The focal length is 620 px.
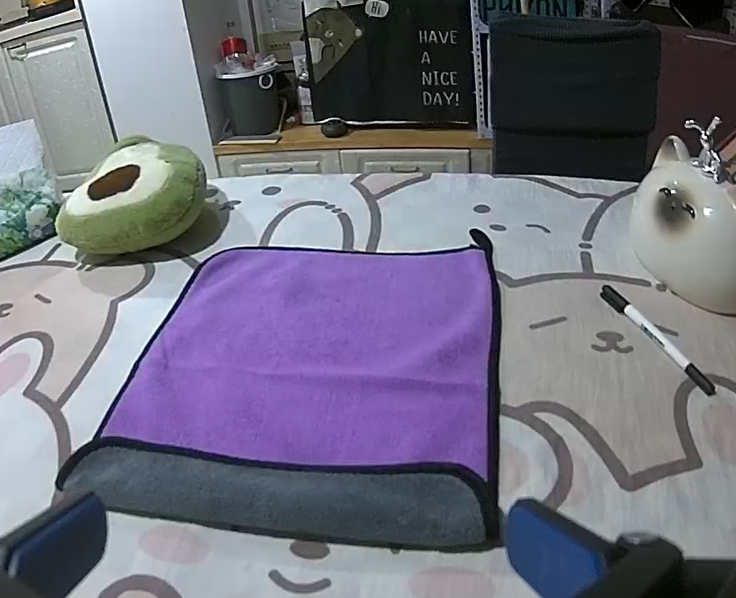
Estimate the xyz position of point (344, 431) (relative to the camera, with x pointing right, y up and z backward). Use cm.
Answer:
(-1.6, -9.2, -42.5)

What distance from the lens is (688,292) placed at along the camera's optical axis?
0.52m

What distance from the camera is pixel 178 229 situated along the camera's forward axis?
64.4 cm

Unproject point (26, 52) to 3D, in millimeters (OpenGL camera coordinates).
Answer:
(-1416, 1096, -2210)

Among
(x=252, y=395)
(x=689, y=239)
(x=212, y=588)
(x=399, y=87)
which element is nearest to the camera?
(x=212, y=588)

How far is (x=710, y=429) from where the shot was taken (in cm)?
39.8

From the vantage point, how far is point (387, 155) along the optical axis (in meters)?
2.28

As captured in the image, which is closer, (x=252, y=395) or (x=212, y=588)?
(x=212, y=588)

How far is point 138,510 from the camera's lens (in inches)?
14.63

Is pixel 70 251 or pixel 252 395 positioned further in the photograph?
pixel 70 251

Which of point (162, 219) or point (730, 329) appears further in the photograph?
point (162, 219)

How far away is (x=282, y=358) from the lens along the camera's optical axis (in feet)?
1.62

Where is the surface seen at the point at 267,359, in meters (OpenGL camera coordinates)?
(-0.080, -0.048, -0.491)

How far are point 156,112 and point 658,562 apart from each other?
253.0 cm

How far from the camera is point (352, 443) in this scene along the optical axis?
1.367 ft

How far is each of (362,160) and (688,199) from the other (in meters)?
1.89

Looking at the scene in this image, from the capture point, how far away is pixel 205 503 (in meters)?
0.36

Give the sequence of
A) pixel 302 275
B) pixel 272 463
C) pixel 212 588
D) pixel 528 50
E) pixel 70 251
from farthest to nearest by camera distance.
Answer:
pixel 528 50
pixel 70 251
pixel 302 275
pixel 272 463
pixel 212 588

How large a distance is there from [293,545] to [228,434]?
106 mm

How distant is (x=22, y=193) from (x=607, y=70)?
113.1 cm

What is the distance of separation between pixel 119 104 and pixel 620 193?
217.1 centimetres

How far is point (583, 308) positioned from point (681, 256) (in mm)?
106

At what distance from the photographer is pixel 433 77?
2177 mm
